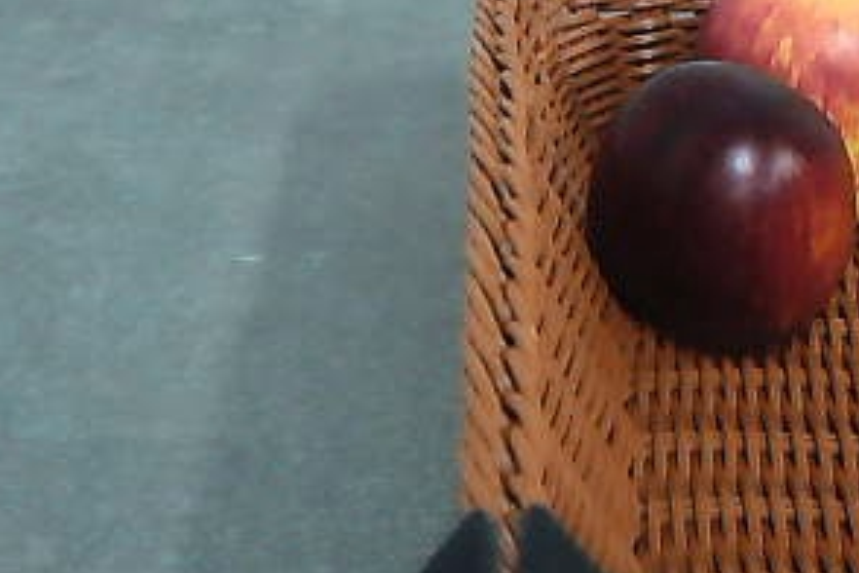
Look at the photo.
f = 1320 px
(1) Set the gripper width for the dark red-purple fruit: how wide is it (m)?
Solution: 0.066 metres
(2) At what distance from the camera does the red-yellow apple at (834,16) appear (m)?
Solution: 0.340 metres
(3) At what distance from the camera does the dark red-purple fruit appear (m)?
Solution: 0.297 metres
